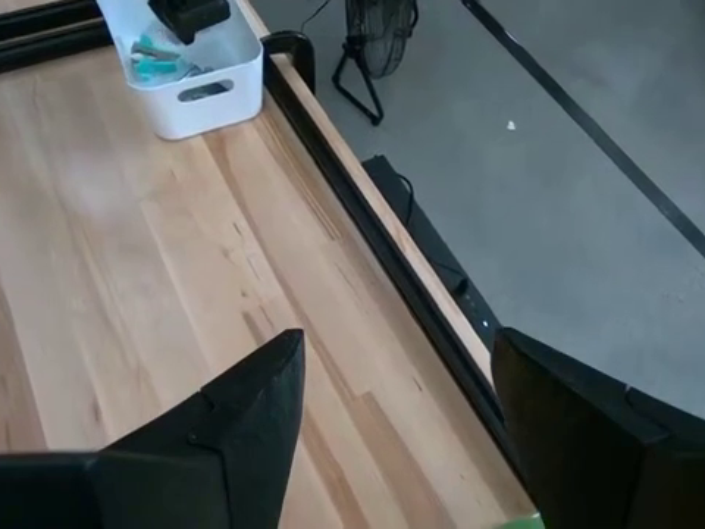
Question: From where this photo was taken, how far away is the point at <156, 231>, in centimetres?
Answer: 47.9 centimetres

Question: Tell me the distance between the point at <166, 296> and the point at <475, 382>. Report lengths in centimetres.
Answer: 29.5 centimetres

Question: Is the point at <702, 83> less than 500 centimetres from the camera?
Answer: yes

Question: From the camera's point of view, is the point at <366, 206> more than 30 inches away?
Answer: no

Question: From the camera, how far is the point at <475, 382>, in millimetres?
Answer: 418 millimetres

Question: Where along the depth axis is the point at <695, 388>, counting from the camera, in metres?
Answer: 1.363 metres

